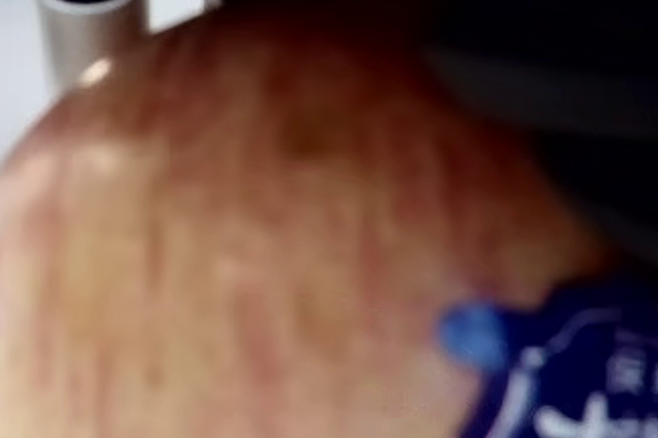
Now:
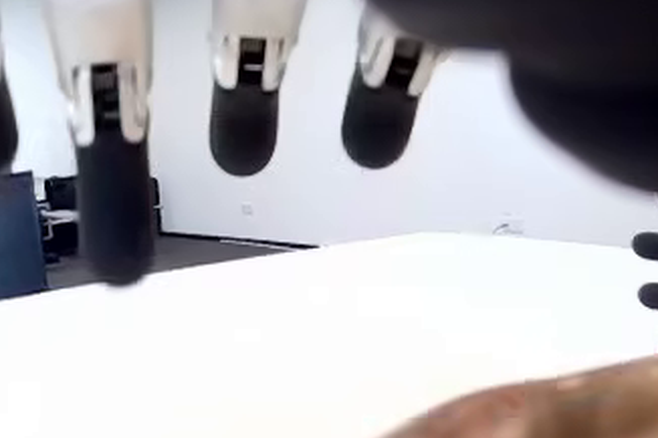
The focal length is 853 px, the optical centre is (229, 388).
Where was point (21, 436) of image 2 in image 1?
out of view
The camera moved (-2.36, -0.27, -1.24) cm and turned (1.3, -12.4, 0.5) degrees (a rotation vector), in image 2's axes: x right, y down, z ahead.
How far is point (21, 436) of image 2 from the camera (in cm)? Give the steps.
Match in image 1: out of view, so can't triangulate
Depth by eye ≈ 33.7 cm
